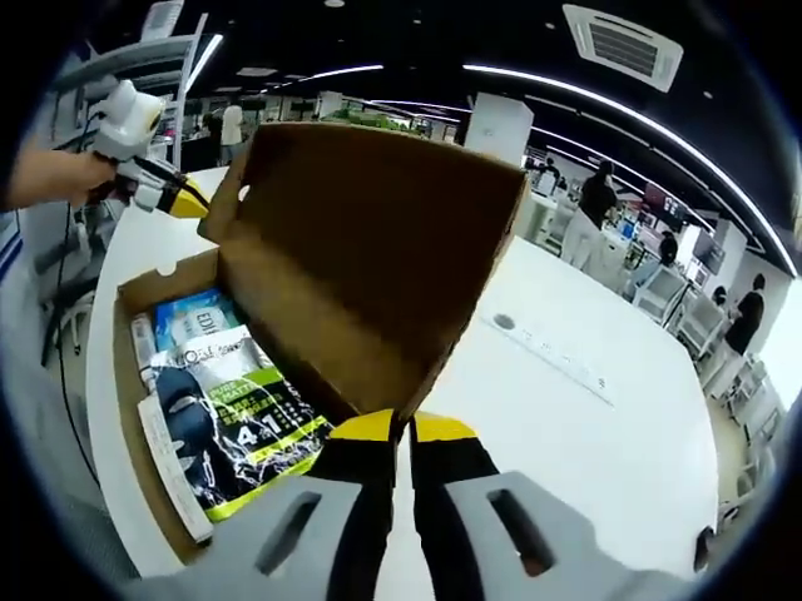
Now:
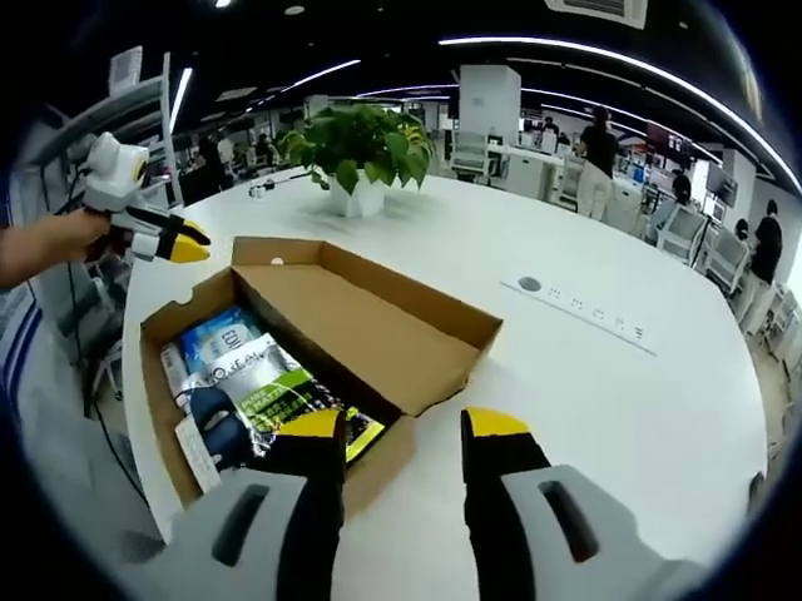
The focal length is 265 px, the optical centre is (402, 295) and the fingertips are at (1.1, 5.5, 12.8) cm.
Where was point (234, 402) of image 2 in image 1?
[203, 389]
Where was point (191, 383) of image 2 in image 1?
[160, 360]
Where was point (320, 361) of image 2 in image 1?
[294, 364]
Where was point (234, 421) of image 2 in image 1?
[201, 409]
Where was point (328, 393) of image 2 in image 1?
[299, 398]
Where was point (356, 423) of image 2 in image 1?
[323, 432]
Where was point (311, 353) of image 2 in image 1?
[286, 354]
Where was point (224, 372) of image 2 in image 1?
[196, 356]
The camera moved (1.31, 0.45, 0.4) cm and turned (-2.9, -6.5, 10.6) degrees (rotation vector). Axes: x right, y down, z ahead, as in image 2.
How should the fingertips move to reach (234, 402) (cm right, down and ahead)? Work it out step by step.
Same point in image 1: (203, 389)
Lens distortion: too large to triangulate
Depth by eye: about 16.6 cm
Right of the camera: about -13.2 cm
Down from the camera: about 8.5 cm
From the fingertips = (right, down, depth) - fingertips = (-13.2, 8.5, 16.6) - (1.1, 5.5, 12.8) = (-14.3, 3.0, 3.8) cm
Is that point where the fingertips would close? no
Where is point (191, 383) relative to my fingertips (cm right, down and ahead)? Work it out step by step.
Same point in image 1: (160, 360)
Lens distortion: too large to triangulate
Depth by eye: about 17.4 cm
Right of the camera: about -19.3 cm
Down from the camera: about 8.1 cm
From the fingertips = (right, down, depth) - fingertips = (-19.3, 8.1, 17.4) - (1.1, 5.5, 12.8) = (-20.4, 2.6, 4.6) cm
Is that point where the fingertips would close? no
